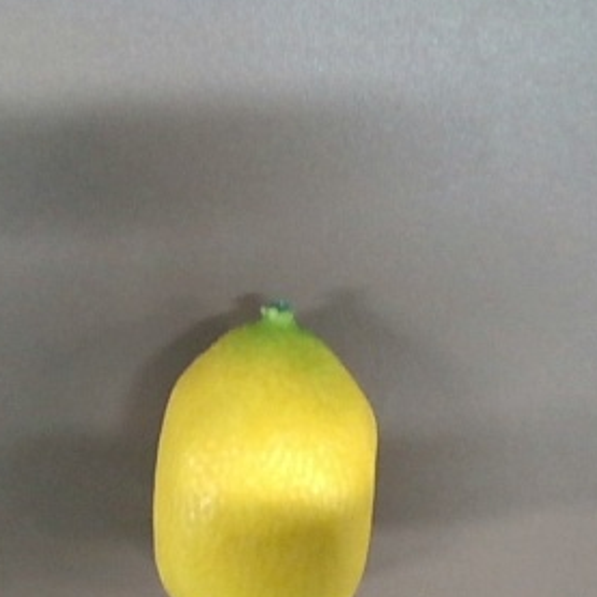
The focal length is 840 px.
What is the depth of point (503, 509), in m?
0.258
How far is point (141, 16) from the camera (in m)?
0.214
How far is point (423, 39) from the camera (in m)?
0.214
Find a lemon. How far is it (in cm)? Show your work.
Position in the image: (268, 429)
Endpoints: (155, 466), (374, 477)
Apparent size = √((374 − 155)² + (477 − 466)²) = 219 px
Actual size ≈ 5.4 cm
Distance from the camera = focal length × actual size ÷ apparent size = 840 × 5.4 ÷ 219 = 20.7 cm
